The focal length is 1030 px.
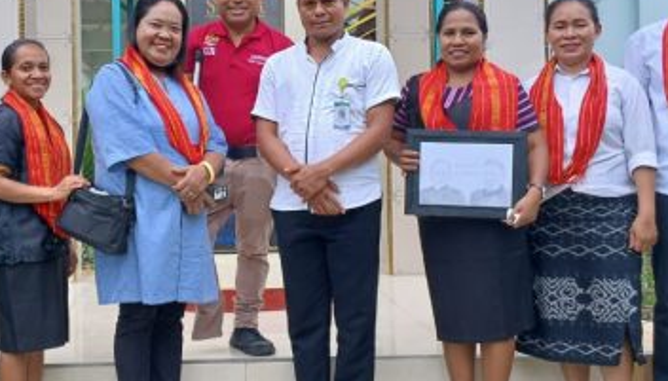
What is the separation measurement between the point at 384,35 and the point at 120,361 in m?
3.83

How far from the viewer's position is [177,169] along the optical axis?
346cm

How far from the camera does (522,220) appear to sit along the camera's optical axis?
3528mm

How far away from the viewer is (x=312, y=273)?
361 centimetres

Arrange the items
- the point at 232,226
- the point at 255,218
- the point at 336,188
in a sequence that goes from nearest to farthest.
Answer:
1. the point at 336,188
2. the point at 255,218
3. the point at 232,226

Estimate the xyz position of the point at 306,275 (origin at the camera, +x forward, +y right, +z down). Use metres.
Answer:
(3.61, -0.10, 0.30)

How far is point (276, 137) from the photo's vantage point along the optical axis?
3646 mm

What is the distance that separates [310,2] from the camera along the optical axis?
11.7 feet

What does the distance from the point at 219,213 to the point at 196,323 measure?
0.47 m

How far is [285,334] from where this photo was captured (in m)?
4.54

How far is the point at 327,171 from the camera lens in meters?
3.47

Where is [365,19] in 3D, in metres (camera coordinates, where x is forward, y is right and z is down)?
(10.16, 0.30, -1.68)

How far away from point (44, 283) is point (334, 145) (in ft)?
3.60

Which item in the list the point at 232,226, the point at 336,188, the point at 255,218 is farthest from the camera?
the point at 232,226

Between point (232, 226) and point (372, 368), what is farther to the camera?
point (232, 226)

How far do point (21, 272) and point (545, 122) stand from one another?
1873 mm

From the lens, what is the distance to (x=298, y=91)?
363 cm

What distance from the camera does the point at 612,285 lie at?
366 centimetres

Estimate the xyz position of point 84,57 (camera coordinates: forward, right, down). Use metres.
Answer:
(12.89, -3.18, -1.69)

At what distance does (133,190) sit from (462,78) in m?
1.21

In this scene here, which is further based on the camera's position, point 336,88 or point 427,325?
point 427,325

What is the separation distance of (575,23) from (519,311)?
3.32 feet
